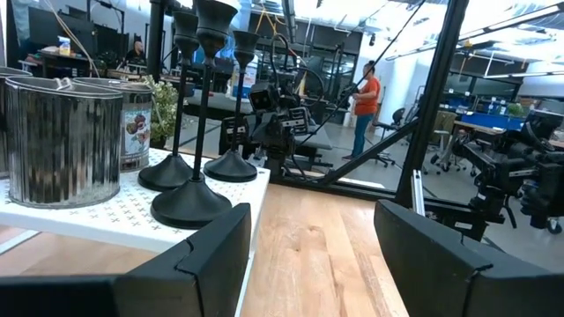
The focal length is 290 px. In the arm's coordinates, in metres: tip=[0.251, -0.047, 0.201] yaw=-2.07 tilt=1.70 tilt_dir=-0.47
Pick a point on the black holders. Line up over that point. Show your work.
Black holders: pixel (190, 202)
Going straight down, the gripper lands: below the image
Gap right in the image ≈ -0.079 m
Gap up in the image ≈ 0.118 m
Image right, in the arm's axes = (cos(yaw), sin(yaw)) = (cos(-2.07), sin(-2.07)) = (-0.479, -0.878)
Image up, in the arm's axes = (-sin(yaw), cos(yaw)) = (0.878, -0.479)
Move = gap right × image right + gap up × image up = -0.079 × (-0.479, -0.878) + 0.118 × (0.878, -0.479) = (0.141, 0.013) m
Target = tip + move = (0.251, -0.047) + (0.141, 0.013) = (0.392, -0.034) m
Length of the move = √(0.141² + 0.013²) = 0.142 m
Lined up already (within 0.02 m)? 0.142 ≥ 0.02, so no
